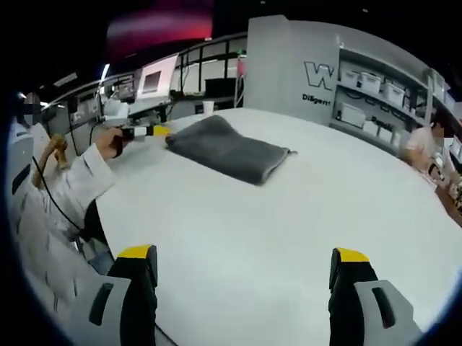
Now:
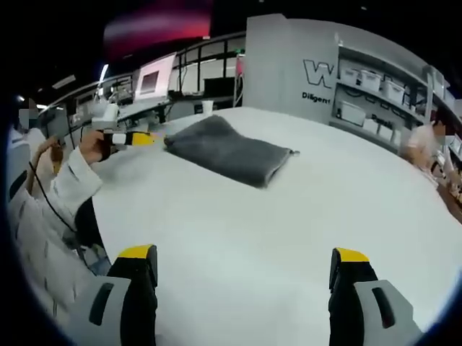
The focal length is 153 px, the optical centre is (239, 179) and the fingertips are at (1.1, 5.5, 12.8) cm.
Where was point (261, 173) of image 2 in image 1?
[258, 172]
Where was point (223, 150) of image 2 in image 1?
[222, 149]
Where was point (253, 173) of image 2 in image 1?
[251, 171]
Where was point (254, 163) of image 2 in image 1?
[252, 161]
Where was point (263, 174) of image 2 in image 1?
[260, 173]
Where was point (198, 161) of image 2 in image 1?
[198, 159]
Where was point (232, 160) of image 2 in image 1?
[231, 158]
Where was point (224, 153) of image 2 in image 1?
[224, 151]
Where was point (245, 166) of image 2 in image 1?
[243, 165]
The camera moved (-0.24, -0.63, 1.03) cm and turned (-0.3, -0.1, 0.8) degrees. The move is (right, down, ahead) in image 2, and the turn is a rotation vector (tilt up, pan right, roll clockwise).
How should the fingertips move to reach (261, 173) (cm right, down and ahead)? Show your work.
Same point in image 1: (258, 172)
Lens distortion: small
Without the rotation = (258, 172) rotated by (0.3, 0.1, -0.8) degrees = (258, 171)
Parallax in x = 258 − 261 = -3 px, too small to triangulate
Depth ≈ 28.7 cm
Right of the camera = (x − centre x) × depth ÷ focal length = (261 − 239) × 28.7 ÷ 153 = 4.1 cm
Down from the camera = (y − centre y) × depth ÷ focal length = (173 − 179) × 28.7 ÷ 153 = -1.1 cm
From the fingertips = (right, down, depth) − fingertips = (4.1, -1.1, 28.7) − (1.1, 5.5, 12.8) = (3.0, -6.6, 15.9) cm
Is that point where the fingertips would close? no
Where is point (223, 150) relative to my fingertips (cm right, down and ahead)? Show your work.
Same point in image 1: (222, 149)
Lens distortion: small
Without the rotation = (222, 149) rotated by (0.3, 0.1, -0.8) degrees = (222, 148)
Parallax in y = 148 − 150 = -2 px, too small to triangulate
Depth ≈ 35.8 cm
Right of the camera = (x − centre x) × depth ÷ focal length = (223 − 239) × 35.8 ÷ 153 = -3.7 cm
Down from the camera = (y − centre y) × depth ÷ focal length = (150 − 179) × 35.8 ÷ 153 = -6.8 cm
From the fingertips = (right, down, depth) − fingertips = (-3.7, -6.8, 35.8) − (1.1, 5.5, 12.8) = (-4.8, -12.3, 23.0) cm
Is that point where the fingertips would close? no
